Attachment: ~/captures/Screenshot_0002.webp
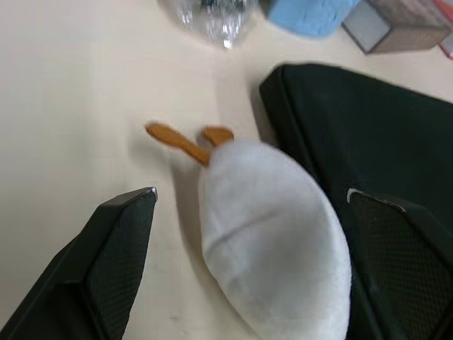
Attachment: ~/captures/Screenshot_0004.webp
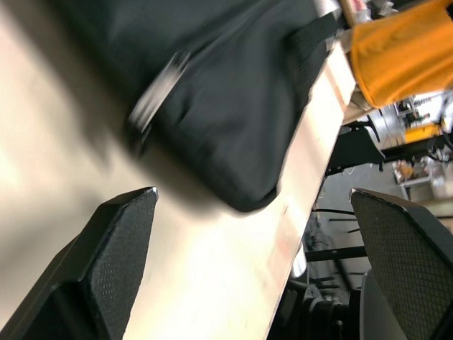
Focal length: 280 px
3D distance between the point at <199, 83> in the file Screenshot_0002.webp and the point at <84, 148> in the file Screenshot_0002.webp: 0.090 m
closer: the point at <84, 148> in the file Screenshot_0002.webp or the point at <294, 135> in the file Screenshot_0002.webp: The point at <84, 148> in the file Screenshot_0002.webp
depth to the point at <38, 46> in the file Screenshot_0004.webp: 0.115 m
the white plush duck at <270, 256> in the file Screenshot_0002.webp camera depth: 0.108 m
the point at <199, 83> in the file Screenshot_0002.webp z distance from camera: 0.191 m
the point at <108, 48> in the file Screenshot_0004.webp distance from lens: 0.111 m
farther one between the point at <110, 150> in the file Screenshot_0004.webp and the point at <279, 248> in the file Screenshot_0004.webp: The point at <279, 248> in the file Screenshot_0004.webp
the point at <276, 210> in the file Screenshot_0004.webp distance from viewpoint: 0.238 m
